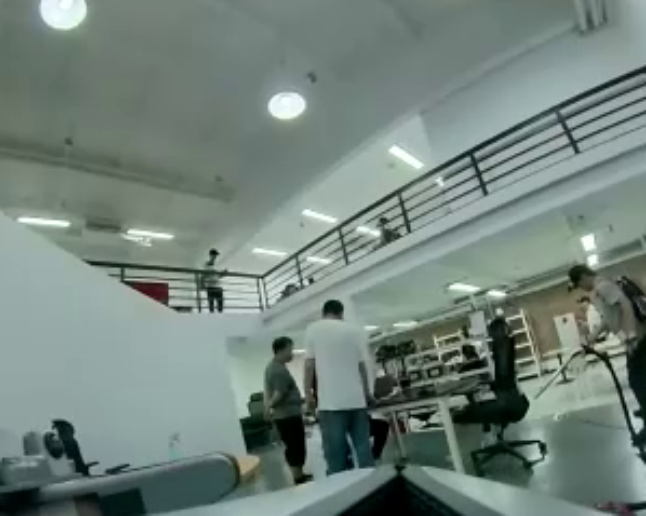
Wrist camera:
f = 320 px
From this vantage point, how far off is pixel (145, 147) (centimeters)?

584.3 centimeters from the camera.

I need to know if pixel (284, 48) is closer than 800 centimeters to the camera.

Yes.

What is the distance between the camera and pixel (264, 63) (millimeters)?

Close to 4750 millimeters.

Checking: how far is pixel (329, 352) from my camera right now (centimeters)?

Around 258.3 centimeters.

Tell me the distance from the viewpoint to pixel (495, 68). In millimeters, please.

The camera is 3891 millimeters from pixel (495, 68).

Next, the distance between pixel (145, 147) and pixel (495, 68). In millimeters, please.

Around 5836 millimeters, point to point.

